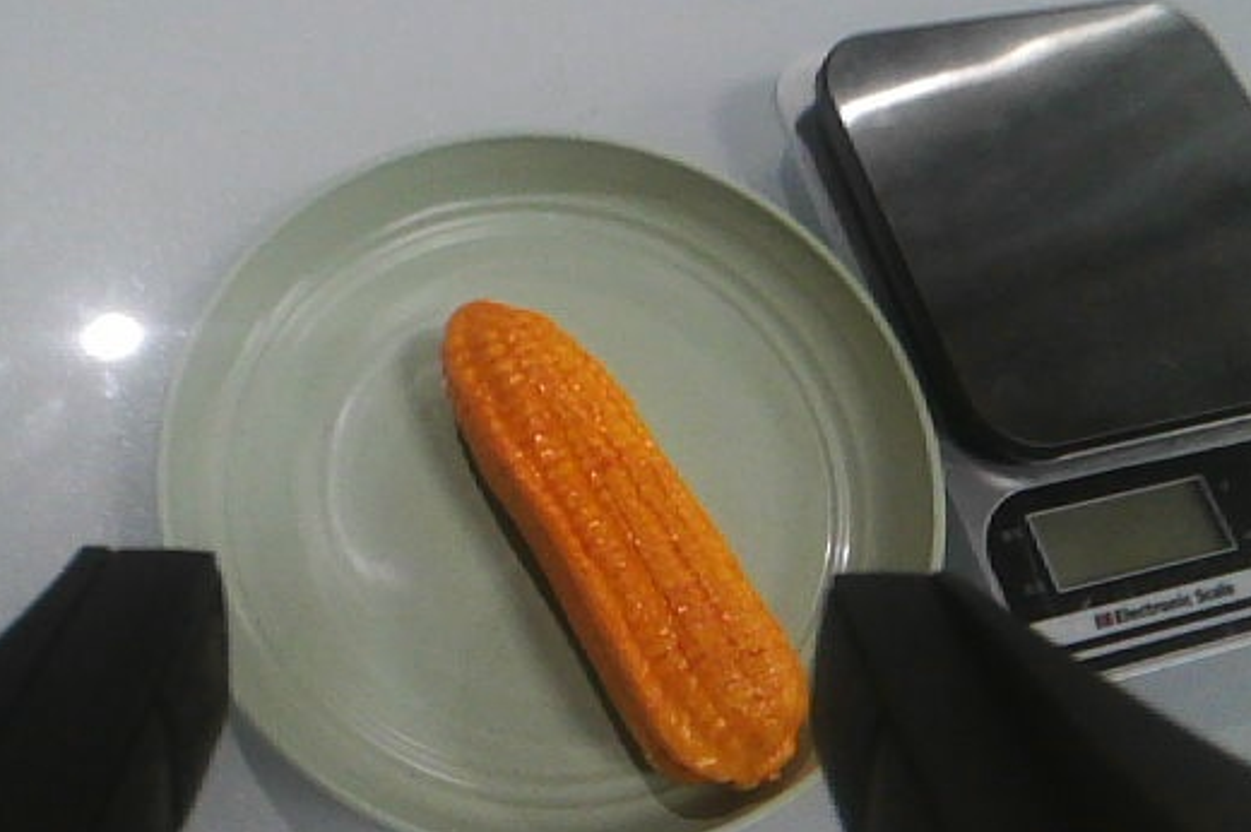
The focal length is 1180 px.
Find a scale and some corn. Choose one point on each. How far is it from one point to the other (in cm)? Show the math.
Scale: pixel (1062, 183), depth ~ 34.4 cm
Corn: pixel (703, 676), depth ~ 25.9 cm
Difference across the image ~ 16.8 cm
Depth difference = 34.4 - 25.9 = 8.5 cm
Total distance = sqrt(difference across the image**2 + depth difference**2) = sqrt(16.8**2 + 8.5**2) = 18.8 cm
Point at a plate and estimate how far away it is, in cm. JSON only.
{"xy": [402, 660], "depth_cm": 28.9}
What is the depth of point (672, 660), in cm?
26.1
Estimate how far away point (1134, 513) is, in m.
0.316
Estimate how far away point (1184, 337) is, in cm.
32.6
